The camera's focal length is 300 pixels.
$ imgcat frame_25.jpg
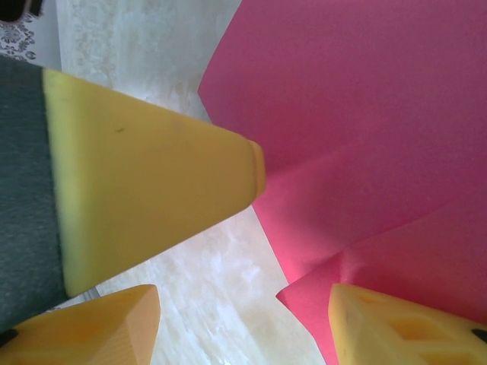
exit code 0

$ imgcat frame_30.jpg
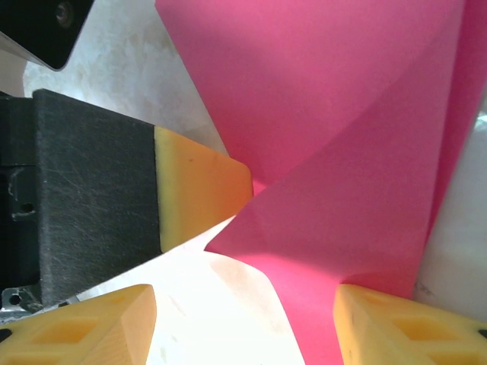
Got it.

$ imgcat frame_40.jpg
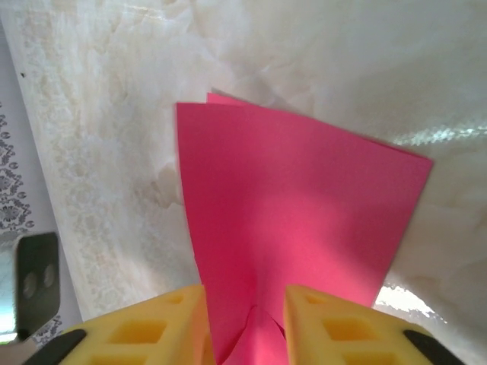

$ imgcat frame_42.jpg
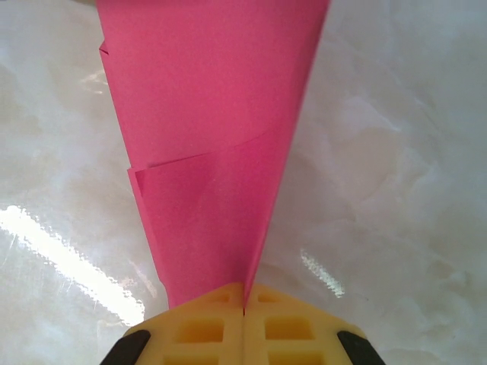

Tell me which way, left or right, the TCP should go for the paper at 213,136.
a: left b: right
a
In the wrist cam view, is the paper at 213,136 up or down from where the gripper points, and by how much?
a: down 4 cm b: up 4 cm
b
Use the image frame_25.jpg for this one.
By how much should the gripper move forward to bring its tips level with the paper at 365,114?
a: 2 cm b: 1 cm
a
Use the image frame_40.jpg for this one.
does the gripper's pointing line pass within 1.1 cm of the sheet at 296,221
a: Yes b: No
b
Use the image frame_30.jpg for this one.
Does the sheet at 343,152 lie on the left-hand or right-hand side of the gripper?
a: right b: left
a
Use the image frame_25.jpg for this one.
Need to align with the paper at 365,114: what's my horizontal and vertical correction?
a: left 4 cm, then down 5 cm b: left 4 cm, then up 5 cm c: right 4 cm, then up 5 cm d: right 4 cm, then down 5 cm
c
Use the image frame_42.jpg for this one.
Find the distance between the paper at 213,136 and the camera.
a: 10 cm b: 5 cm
a
